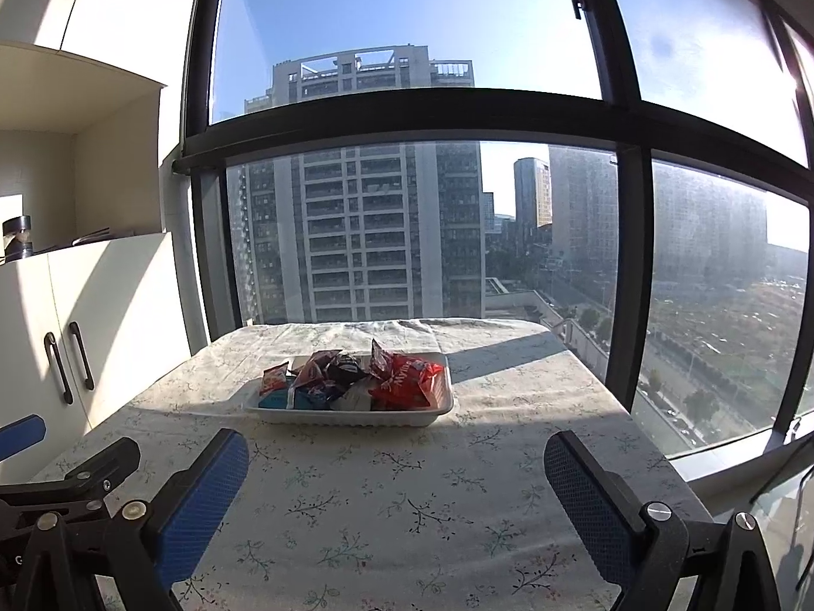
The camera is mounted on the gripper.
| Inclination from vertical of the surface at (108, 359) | 0° |
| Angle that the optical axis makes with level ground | 13° |
